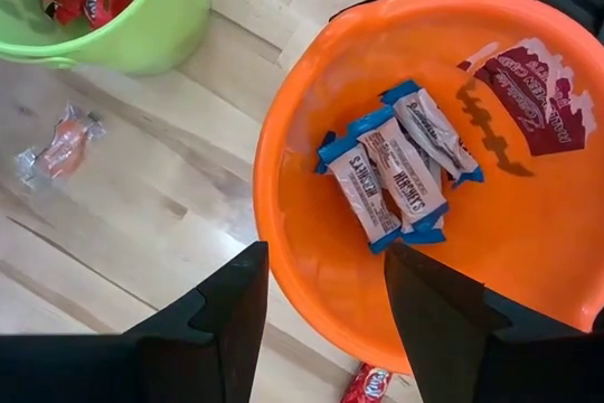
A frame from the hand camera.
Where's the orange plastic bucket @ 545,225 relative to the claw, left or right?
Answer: right
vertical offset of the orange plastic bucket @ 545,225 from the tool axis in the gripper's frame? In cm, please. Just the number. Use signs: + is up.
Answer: -2.5
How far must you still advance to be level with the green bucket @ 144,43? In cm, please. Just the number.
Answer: 12.8
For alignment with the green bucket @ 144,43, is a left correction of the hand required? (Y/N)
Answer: Y
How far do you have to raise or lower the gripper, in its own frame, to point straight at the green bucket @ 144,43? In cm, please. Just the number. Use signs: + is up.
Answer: 6.7
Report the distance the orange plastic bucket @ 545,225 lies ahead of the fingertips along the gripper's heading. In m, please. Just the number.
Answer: 0.081
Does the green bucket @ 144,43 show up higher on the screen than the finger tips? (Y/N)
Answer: Y
